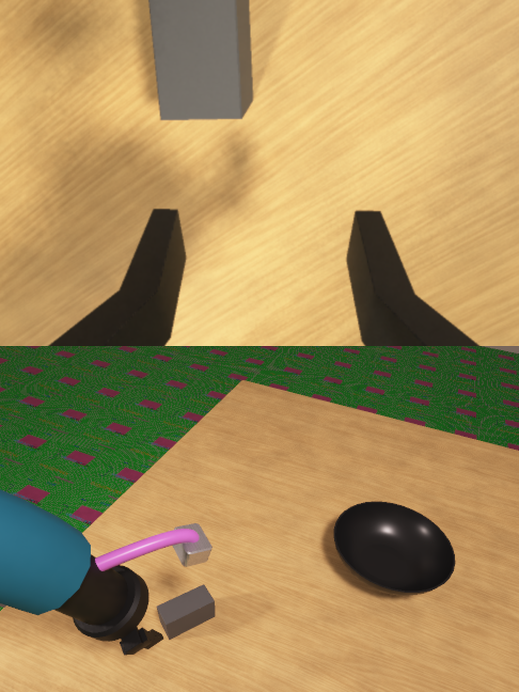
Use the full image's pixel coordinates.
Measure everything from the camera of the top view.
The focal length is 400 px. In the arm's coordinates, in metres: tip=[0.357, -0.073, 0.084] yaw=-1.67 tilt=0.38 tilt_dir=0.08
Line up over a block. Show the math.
Block: pixel (199, 17)
Where the gripper would land: (279, 146)
Error right in the image ≈ -0.028 m
Error up in the image ≈ 0.062 m
Image right, in the arm's axes = (cos(yaw), sin(yaw)) = (cos(-1.67), sin(-1.67)) = (-0.099, -0.995)
Image up, in the arm's axes = (-sin(yaw), cos(yaw)) = (0.995, -0.099)
Move = error right * image right + error up * image up = -0.028 * (-0.099, -0.995) + 0.062 * (0.995, -0.099) = (0.064, 0.022) m
New position = tip + move = (0.357, -0.073) + (0.064, 0.022) = (0.421, -0.051) m
Distance to move = sqrt(0.064^2 + 0.022^2) = 0.068 m
Already lined up (within 0.02 m)? 0.068 >= 0.02, so no
